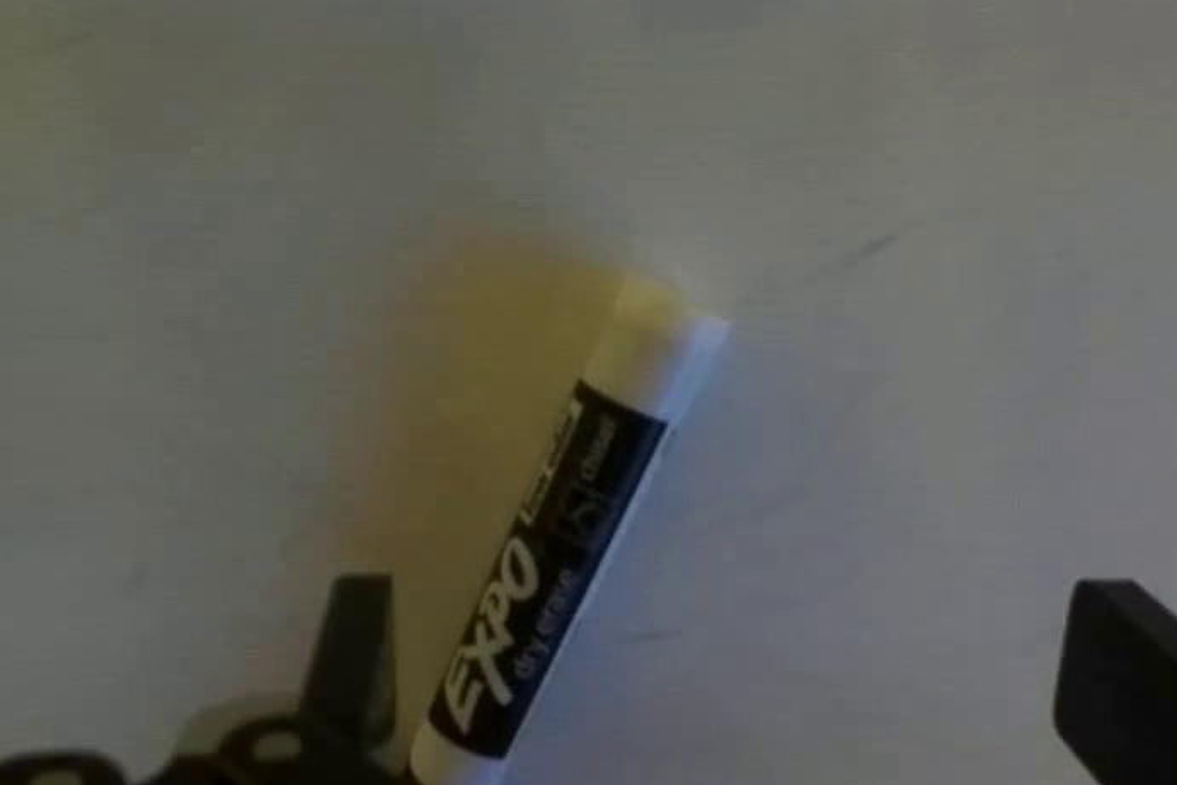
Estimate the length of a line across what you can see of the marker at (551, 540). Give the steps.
Physical size: about 1.7 cm
Opposite edges: (512, 521), (602, 566)
Apparent size = sqrt((602 - 512)^2 + (566 - 521)^2) = 101 px
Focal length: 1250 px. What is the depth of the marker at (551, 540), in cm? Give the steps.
Depth = focal length * physical size / apparent size = 1250 * 1.7 / 101 = 21.0 cm
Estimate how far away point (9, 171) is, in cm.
20.8
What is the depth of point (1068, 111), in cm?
20.1
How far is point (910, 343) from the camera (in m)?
0.212
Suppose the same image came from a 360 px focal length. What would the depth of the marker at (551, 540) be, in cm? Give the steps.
Depth = focal length * physical size / apparent size = 360 * 1.7 / 101 = 6.1 cm
